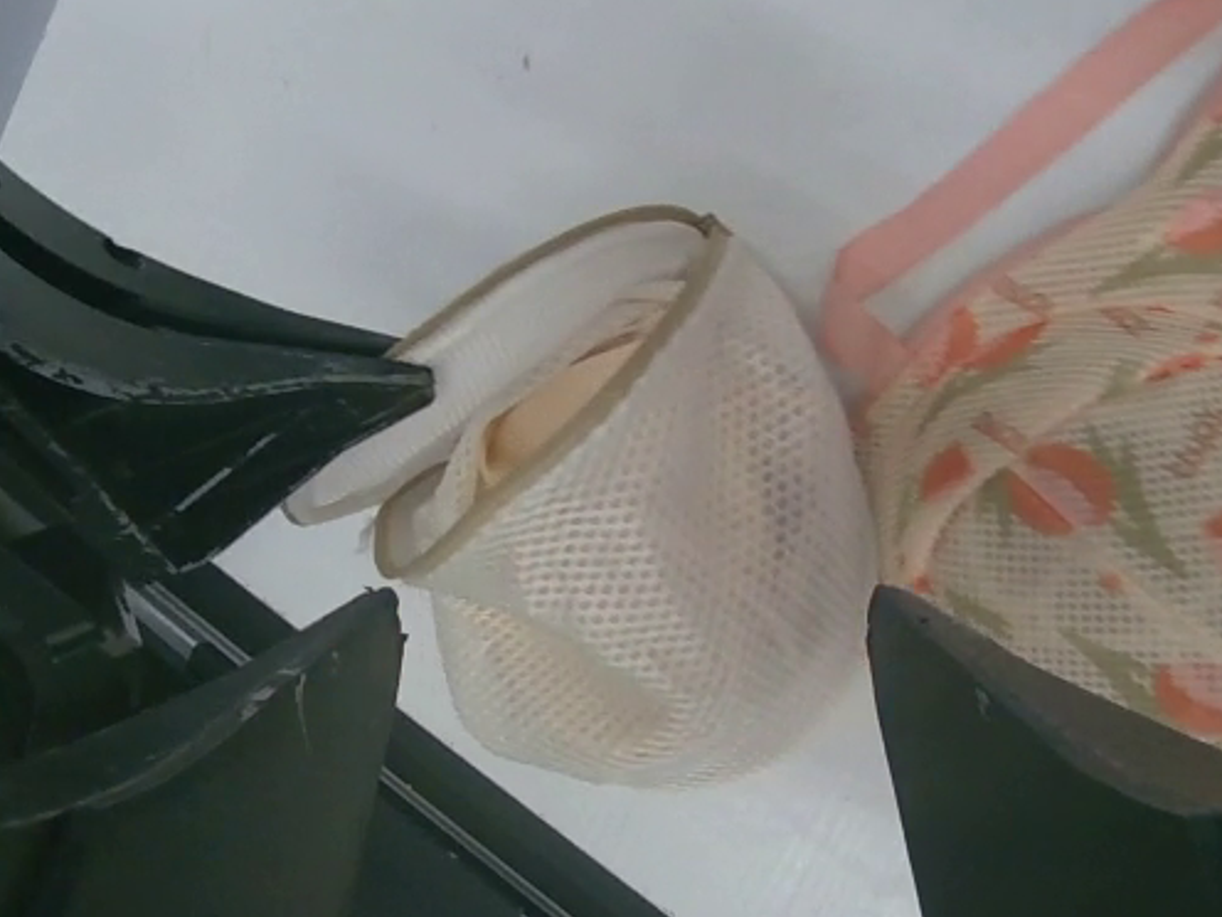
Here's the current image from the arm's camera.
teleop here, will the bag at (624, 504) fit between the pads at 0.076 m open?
no
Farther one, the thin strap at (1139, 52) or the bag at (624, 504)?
the thin strap
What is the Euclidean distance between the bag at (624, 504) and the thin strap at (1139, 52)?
24.1 cm
